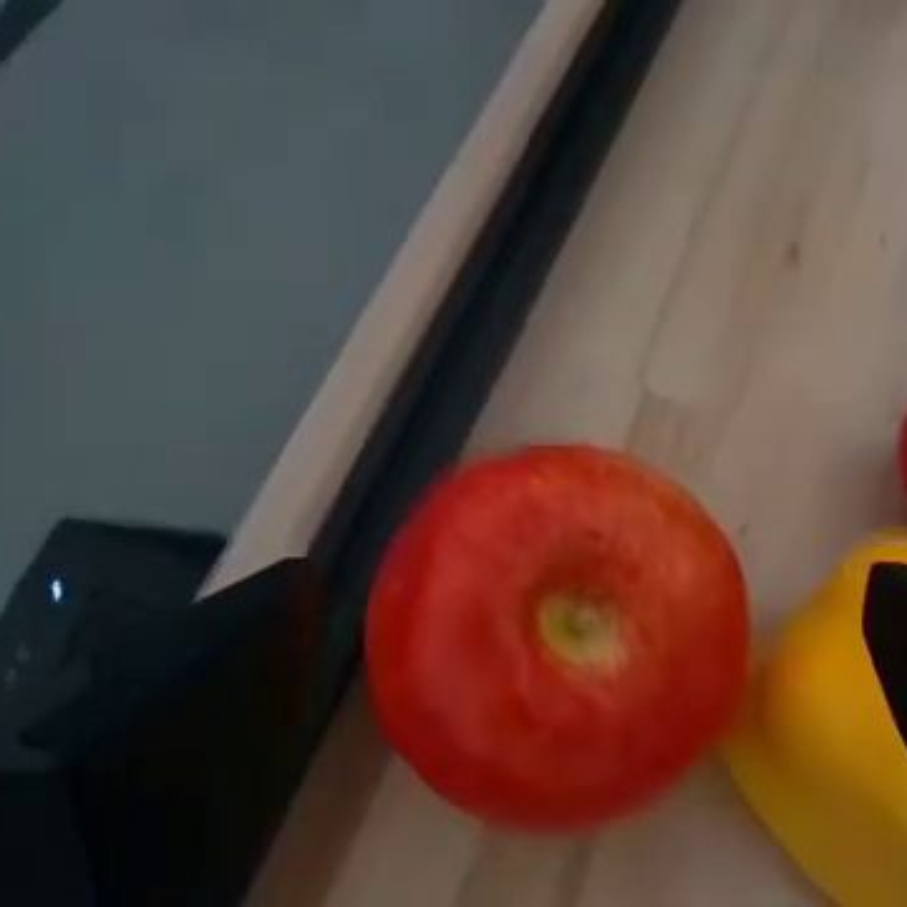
Operator: Please check if the red tomato at column 560, row 590's width goes beyond 1 inch. Return a boolean.
Robot: True
